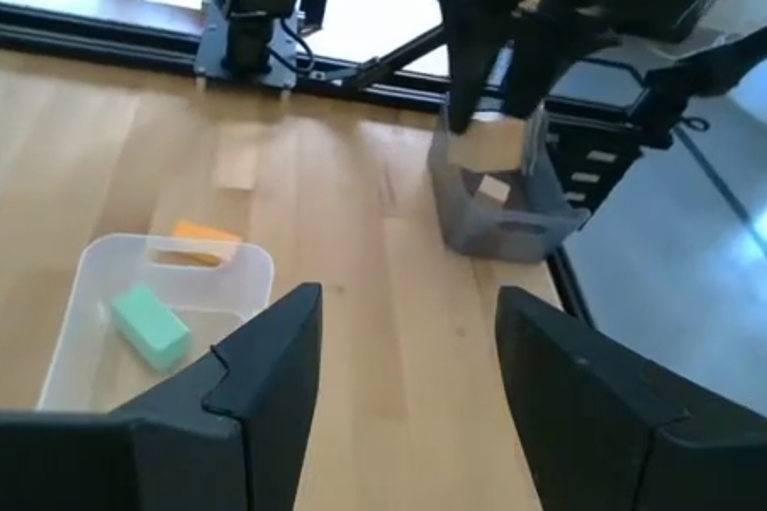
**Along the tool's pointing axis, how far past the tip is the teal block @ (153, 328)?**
Estimated 26.7 centimeters.

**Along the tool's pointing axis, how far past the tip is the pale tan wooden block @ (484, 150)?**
Estimated 20.9 centimeters.

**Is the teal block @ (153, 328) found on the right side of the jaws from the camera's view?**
no

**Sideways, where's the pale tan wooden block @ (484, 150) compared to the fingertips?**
Just about 6.2 centimeters right.

